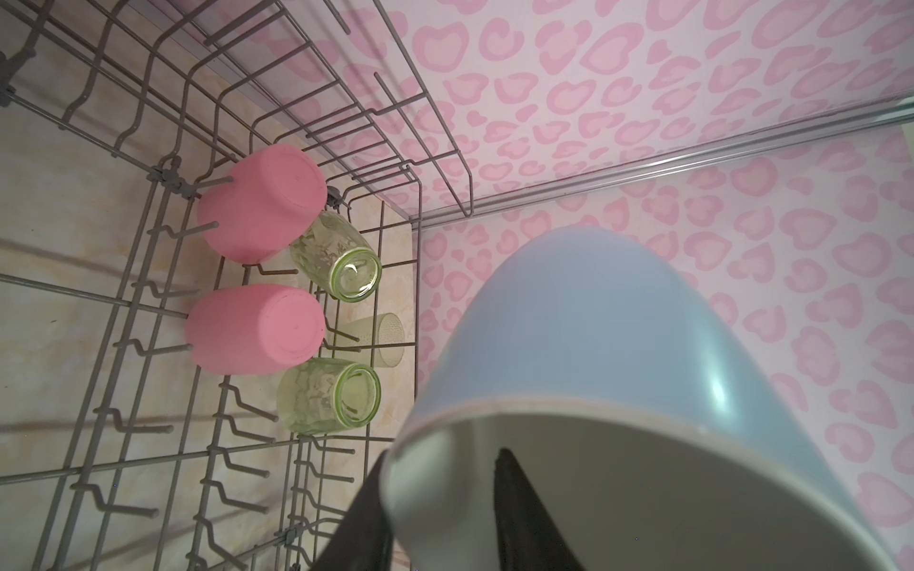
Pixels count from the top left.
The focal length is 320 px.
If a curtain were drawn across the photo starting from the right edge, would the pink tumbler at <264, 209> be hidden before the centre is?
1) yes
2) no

2) no

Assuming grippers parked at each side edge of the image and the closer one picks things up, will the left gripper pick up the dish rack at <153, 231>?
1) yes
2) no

1) yes

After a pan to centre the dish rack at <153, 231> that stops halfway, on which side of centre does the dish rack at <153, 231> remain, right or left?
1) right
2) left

2) left

